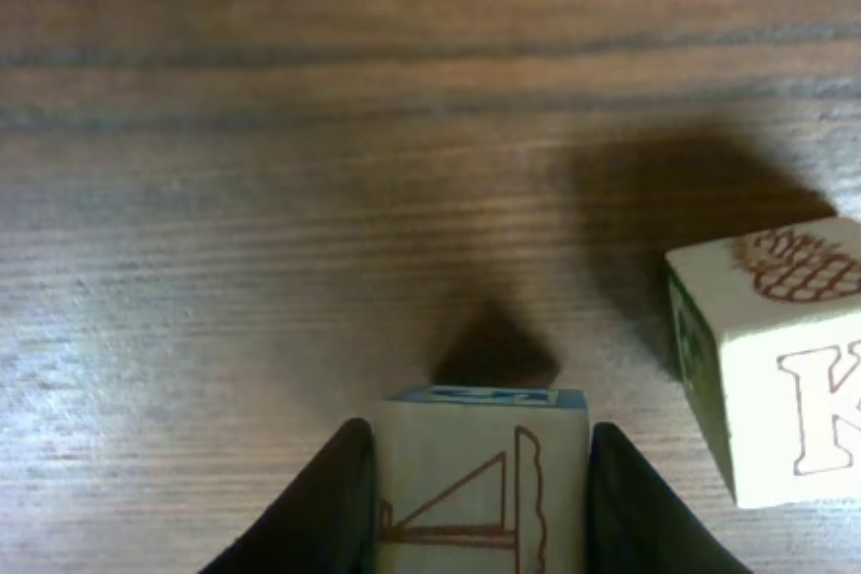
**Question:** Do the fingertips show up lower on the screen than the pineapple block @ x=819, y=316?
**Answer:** Yes

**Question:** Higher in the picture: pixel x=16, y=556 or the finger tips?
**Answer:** The finger tips

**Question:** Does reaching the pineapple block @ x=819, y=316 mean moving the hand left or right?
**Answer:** Right

